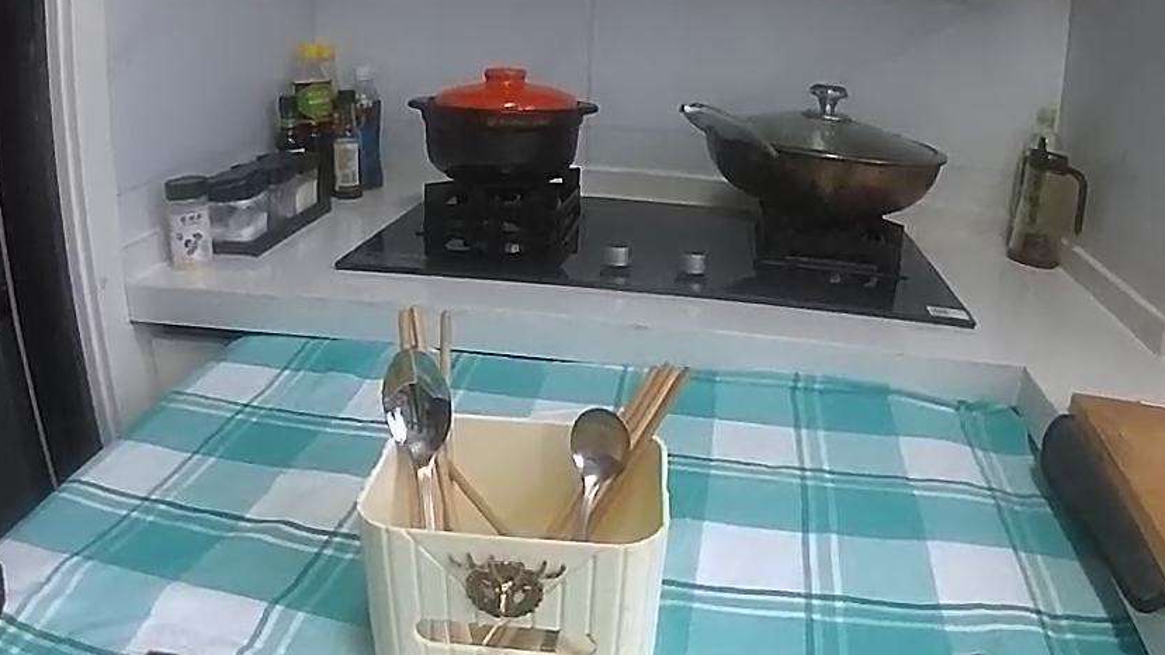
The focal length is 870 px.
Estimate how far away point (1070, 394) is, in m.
0.733
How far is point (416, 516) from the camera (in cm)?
49.1
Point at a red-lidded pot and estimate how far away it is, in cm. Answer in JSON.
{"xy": [488, 130], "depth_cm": 101.9}
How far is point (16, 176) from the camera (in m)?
0.820
